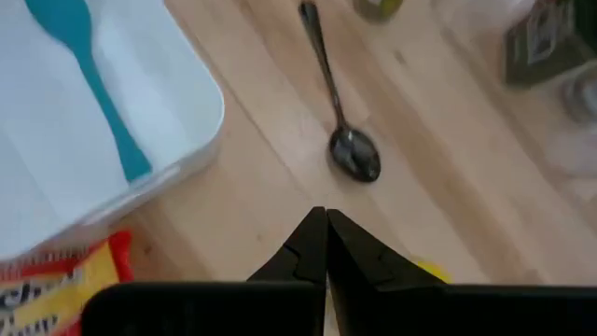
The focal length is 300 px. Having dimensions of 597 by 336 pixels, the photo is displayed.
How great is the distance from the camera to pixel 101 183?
0.216 metres

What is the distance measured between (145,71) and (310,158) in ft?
0.479

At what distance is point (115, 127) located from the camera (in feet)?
0.728

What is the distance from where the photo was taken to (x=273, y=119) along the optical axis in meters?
0.248

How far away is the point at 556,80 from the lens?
0.304 m

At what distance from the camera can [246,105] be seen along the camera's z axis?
24.6 cm

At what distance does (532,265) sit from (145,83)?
0.363 meters

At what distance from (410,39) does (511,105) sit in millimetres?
118

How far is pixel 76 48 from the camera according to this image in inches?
8.92

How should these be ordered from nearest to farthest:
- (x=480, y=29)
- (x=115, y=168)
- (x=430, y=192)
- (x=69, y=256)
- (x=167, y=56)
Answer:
(x=69, y=256) < (x=115, y=168) < (x=167, y=56) < (x=430, y=192) < (x=480, y=29)

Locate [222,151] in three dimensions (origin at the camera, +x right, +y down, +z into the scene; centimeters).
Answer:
(-6.0, -1.3, 23.7)

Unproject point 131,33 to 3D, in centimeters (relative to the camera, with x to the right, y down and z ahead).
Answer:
(-13.1, -10.7, 23.6)

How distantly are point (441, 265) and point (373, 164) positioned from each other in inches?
4.24

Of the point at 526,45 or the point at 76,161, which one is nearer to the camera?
the point at 76,161

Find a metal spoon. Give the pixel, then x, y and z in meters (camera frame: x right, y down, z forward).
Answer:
[338,140], at (0.032, -0.022, 0.241)

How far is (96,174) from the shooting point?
0.708 feet

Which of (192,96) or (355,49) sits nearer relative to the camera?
(192,96)

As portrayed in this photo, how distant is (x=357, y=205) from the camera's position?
9.81 inches
